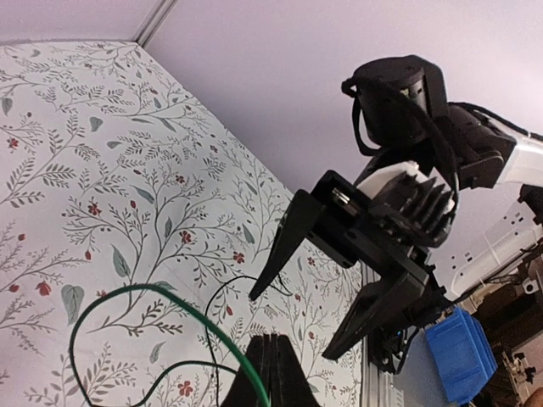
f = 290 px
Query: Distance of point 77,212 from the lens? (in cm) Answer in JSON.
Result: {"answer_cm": 22.7}
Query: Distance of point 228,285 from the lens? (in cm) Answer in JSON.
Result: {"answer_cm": 31.1}
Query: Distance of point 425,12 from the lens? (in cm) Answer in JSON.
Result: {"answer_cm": 42.5}
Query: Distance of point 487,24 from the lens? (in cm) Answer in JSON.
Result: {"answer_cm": 39.0}
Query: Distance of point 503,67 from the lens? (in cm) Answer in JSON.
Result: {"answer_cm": 41.5}
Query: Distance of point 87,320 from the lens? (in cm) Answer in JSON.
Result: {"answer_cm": 17.7}
